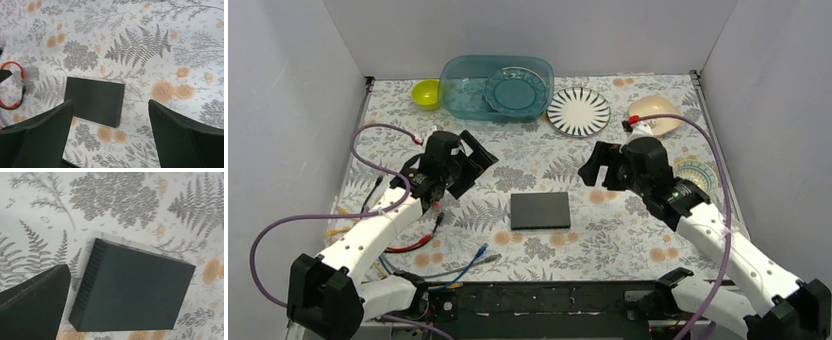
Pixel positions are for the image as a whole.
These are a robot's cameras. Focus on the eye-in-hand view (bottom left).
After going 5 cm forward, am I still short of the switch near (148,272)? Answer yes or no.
yes
